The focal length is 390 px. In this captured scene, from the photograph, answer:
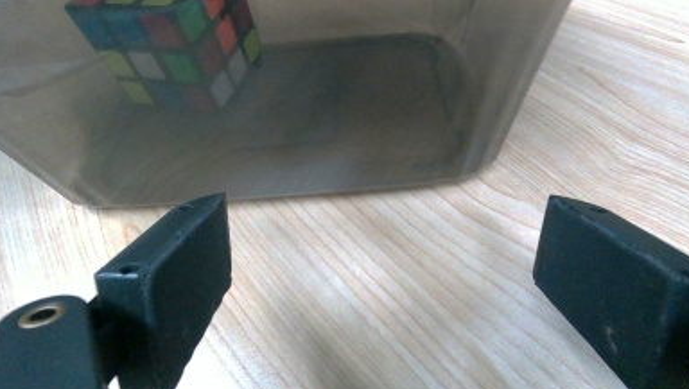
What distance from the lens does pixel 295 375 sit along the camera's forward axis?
0.399ft

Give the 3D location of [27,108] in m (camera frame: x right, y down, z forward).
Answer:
(-0.095, -0.026, 0.116)

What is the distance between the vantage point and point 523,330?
0.409 ft

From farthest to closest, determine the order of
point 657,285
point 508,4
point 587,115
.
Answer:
point 587,115 → point 508,4 → point 657,285

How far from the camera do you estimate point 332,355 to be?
12.4cm

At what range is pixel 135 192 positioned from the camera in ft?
0.511

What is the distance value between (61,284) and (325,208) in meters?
0.107

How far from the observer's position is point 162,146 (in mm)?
134

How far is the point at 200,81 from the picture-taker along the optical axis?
9.8 centimetres

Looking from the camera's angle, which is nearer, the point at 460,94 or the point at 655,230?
the point at 460,94

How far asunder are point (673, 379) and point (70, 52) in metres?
0.148

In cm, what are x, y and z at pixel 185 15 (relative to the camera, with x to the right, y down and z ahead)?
(-3.9, -4.4, 9.5)

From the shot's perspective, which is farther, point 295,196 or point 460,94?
point 295,196

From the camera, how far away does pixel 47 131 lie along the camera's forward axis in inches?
4.92

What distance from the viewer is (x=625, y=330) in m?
0.070

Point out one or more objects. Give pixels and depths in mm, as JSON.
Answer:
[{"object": "puzzle cube", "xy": [169, 43], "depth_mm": 98}, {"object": "box", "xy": [323, 101], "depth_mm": 121}]

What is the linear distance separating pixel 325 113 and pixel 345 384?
3.34 inches

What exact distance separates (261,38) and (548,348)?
0.409 ft
